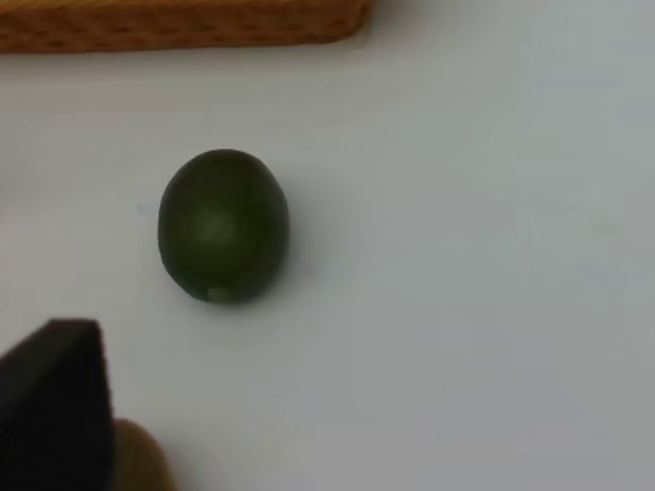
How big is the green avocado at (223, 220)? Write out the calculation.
Real size ~ 7.1 cm
Endpoints: (223, 149), (223, 303)
Size in the image = 303 - 149 = 154 px
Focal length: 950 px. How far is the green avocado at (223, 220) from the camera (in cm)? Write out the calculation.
Distance = focal length * real size / size in the image = 950 * 7.1 / 154 = 43.8 cm
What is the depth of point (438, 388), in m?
0.399
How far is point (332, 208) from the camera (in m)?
0.470
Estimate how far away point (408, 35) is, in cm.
55.1
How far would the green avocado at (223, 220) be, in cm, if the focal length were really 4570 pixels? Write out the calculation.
Distance = focal length * real size / size in the image = 4570 * 7.1 / 154 = 210.7 cm
